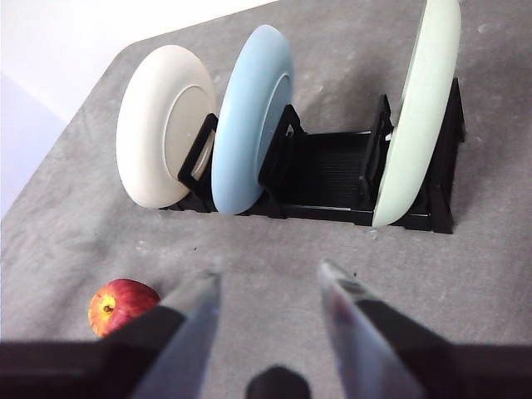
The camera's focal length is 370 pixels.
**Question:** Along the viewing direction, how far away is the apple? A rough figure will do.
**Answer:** Around 41 cm.

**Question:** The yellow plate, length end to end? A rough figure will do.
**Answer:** It's 19 cm long.

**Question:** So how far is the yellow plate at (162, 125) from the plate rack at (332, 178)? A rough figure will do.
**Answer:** About 20 cm apart.

